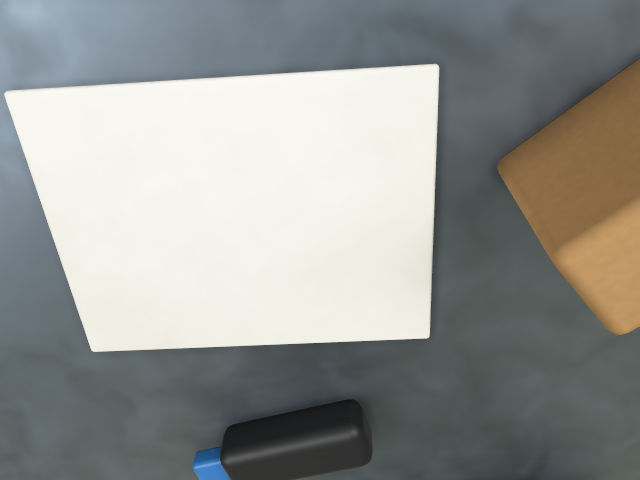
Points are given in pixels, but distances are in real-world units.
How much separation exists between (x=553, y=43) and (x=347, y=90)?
0.130 m

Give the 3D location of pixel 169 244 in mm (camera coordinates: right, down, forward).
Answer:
(-111, 3, 435)

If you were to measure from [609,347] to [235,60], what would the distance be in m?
0.372

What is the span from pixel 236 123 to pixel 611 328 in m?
0.254

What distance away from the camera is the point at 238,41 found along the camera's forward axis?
0.366 m

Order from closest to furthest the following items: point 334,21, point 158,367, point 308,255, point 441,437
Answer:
point 334,21 < point 308,255 < point 158,367 < point 441,437

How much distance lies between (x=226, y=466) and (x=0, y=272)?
242 millimetres

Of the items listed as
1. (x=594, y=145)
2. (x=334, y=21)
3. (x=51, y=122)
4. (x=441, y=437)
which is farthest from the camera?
(x=441, y=437)

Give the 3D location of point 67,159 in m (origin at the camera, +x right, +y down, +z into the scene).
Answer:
(-0.172, -0.055, 0.402)

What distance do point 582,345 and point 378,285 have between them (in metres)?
0.182

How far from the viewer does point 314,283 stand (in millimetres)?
450

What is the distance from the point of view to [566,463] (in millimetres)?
557

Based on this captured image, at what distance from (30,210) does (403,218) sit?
27.0cm

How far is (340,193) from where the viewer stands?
411 mm

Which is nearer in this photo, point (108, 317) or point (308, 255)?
point (308, 255)

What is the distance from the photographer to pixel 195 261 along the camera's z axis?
44.2 cm

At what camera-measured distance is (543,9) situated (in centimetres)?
35.4

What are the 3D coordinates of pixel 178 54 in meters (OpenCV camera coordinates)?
(-0.089, -0.117, 0.371)

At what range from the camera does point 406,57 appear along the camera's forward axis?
369mm

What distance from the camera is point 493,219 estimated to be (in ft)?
1.399

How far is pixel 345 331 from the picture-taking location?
0.473 meters

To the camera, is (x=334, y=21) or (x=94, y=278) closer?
(x=334, y=21)

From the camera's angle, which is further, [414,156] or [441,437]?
[441,437]
